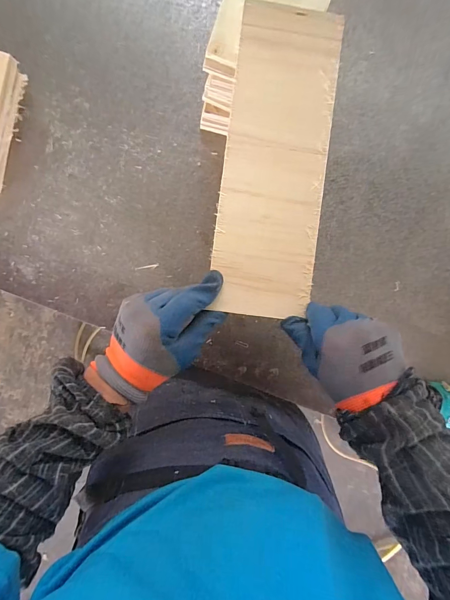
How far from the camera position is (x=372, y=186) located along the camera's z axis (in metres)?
0.571

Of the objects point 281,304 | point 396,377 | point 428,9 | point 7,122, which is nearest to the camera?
point 396,377

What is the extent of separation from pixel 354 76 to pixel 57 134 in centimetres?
50.3

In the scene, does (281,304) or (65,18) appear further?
(65,18)

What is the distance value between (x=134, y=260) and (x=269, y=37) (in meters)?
0.350

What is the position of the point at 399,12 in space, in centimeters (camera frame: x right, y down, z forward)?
(30.4, -50.0, 57.0)

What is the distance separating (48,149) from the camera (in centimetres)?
52.6

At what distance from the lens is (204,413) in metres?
0.483

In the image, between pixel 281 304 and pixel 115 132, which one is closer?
pixel 281 304

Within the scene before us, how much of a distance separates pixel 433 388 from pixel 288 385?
23.7 cm

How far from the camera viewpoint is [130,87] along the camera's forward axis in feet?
1.752

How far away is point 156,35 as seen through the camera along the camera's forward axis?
536 millimetres

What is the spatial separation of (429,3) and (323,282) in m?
0.526

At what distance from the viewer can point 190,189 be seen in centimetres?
54.6

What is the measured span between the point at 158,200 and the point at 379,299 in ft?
1.349

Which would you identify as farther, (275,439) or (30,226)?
(30,226)

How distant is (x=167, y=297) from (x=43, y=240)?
0.313 m

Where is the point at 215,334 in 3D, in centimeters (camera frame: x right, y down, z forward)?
(-1.6, 5.8, 56.3)

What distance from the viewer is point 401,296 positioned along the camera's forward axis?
0.577 metres

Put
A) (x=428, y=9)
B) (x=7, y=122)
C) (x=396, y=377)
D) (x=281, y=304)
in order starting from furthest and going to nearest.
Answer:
(x=428, y=9)
(x=7, y=122)
(x=281, y=304)
(x=396, y=377)

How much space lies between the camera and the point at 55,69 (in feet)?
1.738

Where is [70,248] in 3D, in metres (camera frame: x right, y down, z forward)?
(-0.247, -0.082, 0.534)

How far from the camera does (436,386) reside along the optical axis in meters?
0.549
